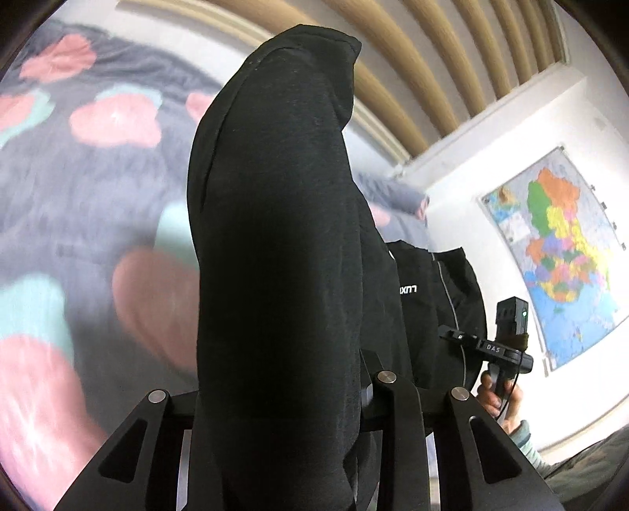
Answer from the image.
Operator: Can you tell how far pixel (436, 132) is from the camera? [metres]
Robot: 0.898 metres
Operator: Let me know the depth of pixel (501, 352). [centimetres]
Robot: 22.0 centimetres
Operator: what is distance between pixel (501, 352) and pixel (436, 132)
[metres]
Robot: 1.059 metres
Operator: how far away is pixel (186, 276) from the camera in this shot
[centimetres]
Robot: 31.1 centimetres
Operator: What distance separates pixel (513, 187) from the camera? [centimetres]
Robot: 84.2 centimetres
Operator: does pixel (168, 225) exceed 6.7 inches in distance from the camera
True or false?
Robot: true
